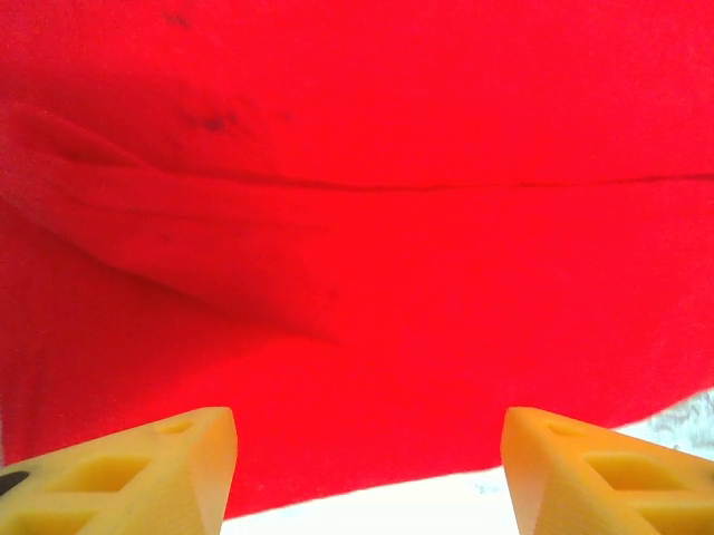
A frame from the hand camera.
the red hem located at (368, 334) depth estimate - 6.7 inches.
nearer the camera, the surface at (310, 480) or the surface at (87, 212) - The surface at (87, 212).
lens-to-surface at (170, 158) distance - 5.8 inches.
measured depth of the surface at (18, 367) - 4.9 inches.
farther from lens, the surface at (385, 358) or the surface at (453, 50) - The surface at (453, 50).
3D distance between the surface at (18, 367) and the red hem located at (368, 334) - 4.4 inches.
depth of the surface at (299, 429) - 6.2 inches.
